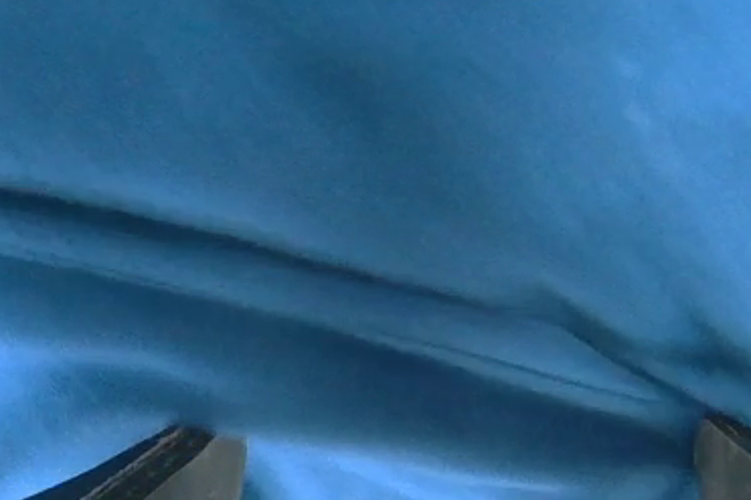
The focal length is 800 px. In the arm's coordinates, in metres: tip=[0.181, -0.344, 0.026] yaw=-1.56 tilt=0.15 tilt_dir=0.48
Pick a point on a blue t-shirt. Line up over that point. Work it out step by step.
Blue t-shirt: pixel (446, 169)
Going straight down, the gripper lands at: (467, 427)
Gap right in the image ≈ -0.002 m
Gap up in the image ≈ 0.052 m
Image right, in the arm's axes = (cos(yaw), sin(yaw)) = (cos(-1.56), sin(-1.56)) = (0.011, -1.000)
Image up, in the arm's axes = (-sin(yaw), cos(yaw)) = (1.000, 0.011)
Move = gap right × image right + gap up × image up = -0.002 × (0.011, -1.000) + 0.052 × (1.000, 0.011) = (0.052, 0.003) m
Target = tip + move = (0.181, -0.344) + (0.052, 0.003) = (0.233, -0.341) m
Distance to move = √(0.052² + 0.003²) = 0.052 m
Already lined up (within 0.02 m)? 0.052 ≥ 0.02, so no
